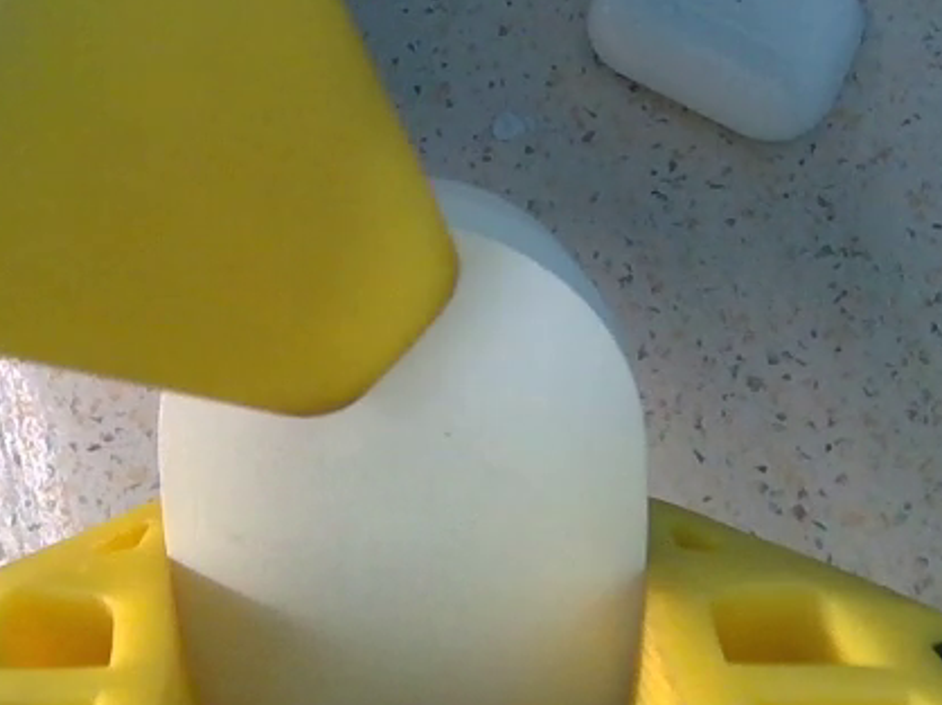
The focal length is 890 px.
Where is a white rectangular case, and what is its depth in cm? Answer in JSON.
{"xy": [726, 28], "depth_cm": 19.9}
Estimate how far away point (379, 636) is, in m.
0.069
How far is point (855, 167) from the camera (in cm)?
21.1
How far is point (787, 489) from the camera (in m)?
0.194
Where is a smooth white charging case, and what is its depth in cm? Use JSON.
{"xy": [411, 512], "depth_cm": 6.7}
